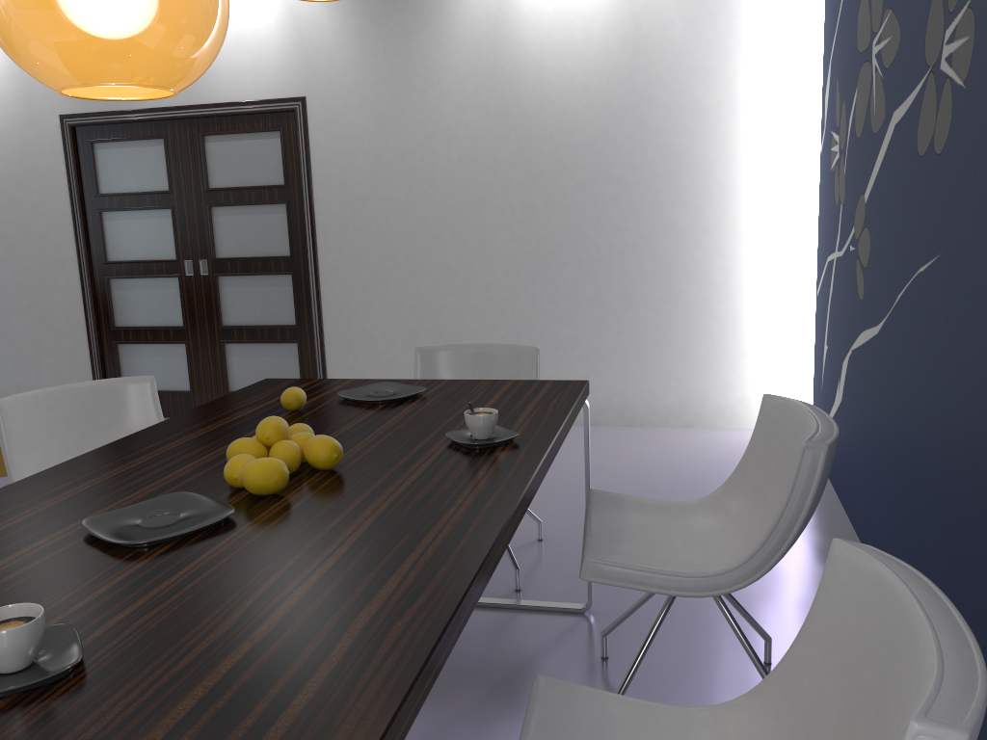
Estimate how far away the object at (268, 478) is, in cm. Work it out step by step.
Edges: (241, 476), (289, 476)
Actual size ≈ 9.6 cm
Apparent size = 289 − 241 = 48 px
Focal length ≈ 850 px
Distance from the camera = focal length × actual size ÷ apparent size = 850 × 9.6 ÷ 48 = 170.0 cm
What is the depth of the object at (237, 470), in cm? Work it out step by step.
Edges: (248, 453), (233, 486)
Actual size ≈ 7.4 cm
Apparent size = √((248 − 233)² + (486 − 453)²) = 36 px
Distance from the camera = focal length × actual size ÷ apparent size = 850 × 7.4 ÷ 36 = 174.7 cm
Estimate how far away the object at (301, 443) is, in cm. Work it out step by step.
Edges: (291, 435), (305, 461)
Actual size ≈ 6.7 cm
Apparent size = √((305 − 291)² + (461 − 435)²) = 30 px
Distance from the camera = focal length × actual size ÷ apparent size = 850 × 6.7 ÷ 30 = 189.8 cm
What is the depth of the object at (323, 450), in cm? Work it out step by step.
Edges: (303, 452), (343, 452)
Actual size ≈ 8.7 cm
Apparent size = 343 − 303 = 40 px
Distance from the camera = focal length × actual size ÷ apparent size = 850 × 8.7 ÷ 40 = 184.9 cm
